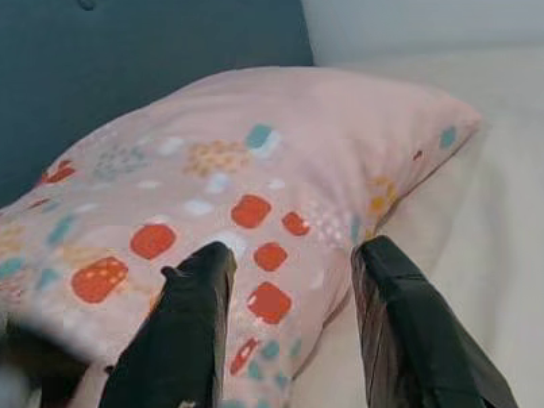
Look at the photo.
Input: I'm wondering how far the pillow @ <251, 176> is from the spot at <412, 108>. Roughly is fine.
Output: 209 mm
Input: Is it the spot at <180, 403> or the pillow @ <251, 176> that's farther from the camera?
Output: The pillow @ <251, 176>
Input: Find the distance between the spot at <428, 54> and the camera. Roughly is fine.
Output: 888 mm
Input: Please verify whether the lens is less than 300 mm from the spot at <412, 108>. True or false?
Output: False
Input: How far off is the spot at <421, 179> from whoever took this picture? Roughly is fine.
Output: 576 mm
Input: I'm checking: the spot at <516, 196> further than 320 mm from the camera? True or false?
Output: True
